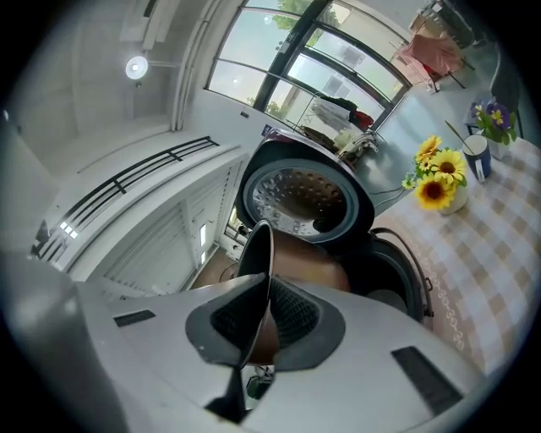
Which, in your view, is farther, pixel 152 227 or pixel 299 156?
pixel 152 227

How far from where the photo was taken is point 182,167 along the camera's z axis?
1.803 meters

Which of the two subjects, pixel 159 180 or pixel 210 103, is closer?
pixel 159 180

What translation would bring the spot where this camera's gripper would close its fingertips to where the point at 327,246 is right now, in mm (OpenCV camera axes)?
(144, 26, 181)

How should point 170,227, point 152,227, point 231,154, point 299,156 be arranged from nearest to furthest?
point 299,156 → point 152,227 → point 170,227 → point 231,154

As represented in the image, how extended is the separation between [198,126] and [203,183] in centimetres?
232.0

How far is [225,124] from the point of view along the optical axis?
2.830 m

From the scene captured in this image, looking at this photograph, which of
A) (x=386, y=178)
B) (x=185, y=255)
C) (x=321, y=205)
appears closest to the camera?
(x=321, y=205)

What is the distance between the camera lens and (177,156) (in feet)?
7.394

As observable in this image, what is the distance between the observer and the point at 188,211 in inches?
91.33

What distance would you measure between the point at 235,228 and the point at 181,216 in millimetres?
3429

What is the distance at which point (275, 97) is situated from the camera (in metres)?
2.320

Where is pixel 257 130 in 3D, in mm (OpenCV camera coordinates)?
(-313, -1986, 2731)

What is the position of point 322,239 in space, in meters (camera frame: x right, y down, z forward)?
(0.122, 0.061, 0.284)

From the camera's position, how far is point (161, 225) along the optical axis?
6.424ft

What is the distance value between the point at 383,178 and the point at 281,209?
76.87 inches

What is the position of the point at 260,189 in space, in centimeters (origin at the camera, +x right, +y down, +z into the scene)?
(-1.9, -4.6, 24.1)

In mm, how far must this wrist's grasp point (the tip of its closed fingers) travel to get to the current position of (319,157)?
149

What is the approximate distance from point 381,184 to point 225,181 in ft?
12.376

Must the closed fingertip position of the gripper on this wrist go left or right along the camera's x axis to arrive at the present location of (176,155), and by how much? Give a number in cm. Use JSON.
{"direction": "left", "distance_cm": 205.1}

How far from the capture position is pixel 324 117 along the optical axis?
204.9cm

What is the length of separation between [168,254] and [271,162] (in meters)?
3.769

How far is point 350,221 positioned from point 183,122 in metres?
4.831

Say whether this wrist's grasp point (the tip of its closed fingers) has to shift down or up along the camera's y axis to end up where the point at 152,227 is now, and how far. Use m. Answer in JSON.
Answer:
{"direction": "down", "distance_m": 0.180}

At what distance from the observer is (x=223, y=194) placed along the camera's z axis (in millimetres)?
4300

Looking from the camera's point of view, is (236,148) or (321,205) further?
(236,148)

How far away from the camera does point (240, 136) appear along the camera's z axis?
2.922 m
